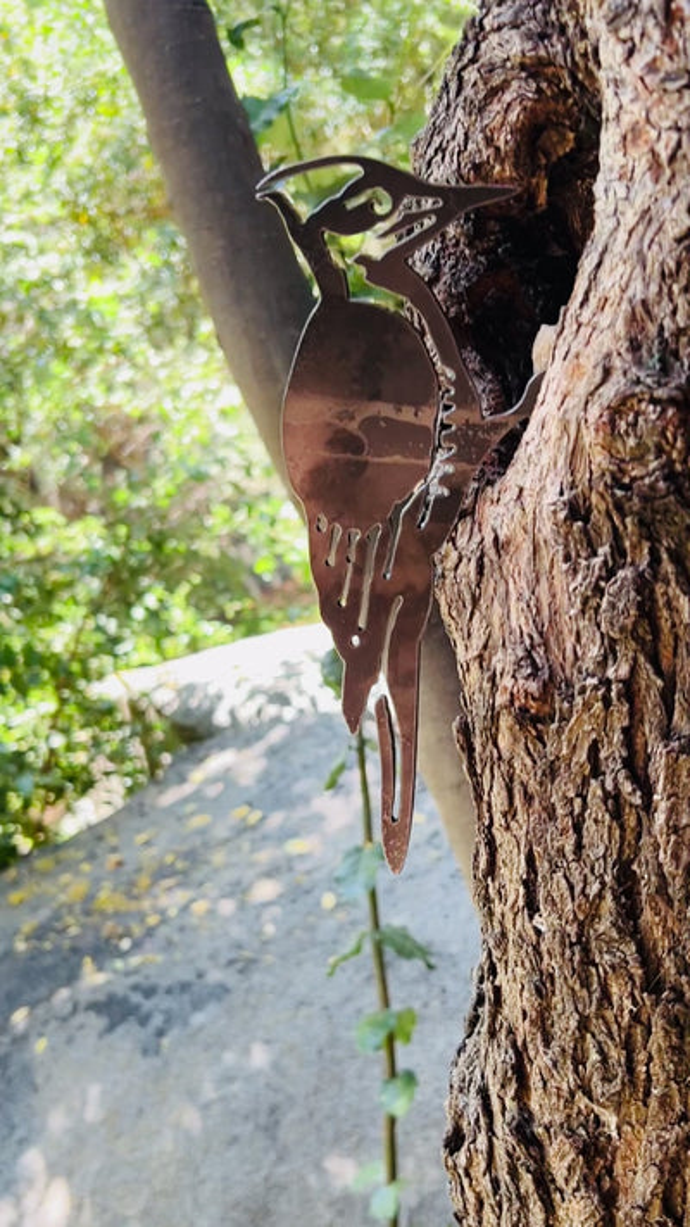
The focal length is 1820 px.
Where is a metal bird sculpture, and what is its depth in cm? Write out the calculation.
Position in the image: (382, 442)
Endpoints: (376, 163), (397, 872)
Size in pixels = √((397 − 376)² + (872 − 163)²) = 709 px
Actual size ≈ 23.0 cm
Depth = focal length × actual size / size in pixels = 1820 × 23.0 / 709 = 59.0 cm
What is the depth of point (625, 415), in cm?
51.7
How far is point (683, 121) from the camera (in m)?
0.513
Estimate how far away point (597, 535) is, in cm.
54.0
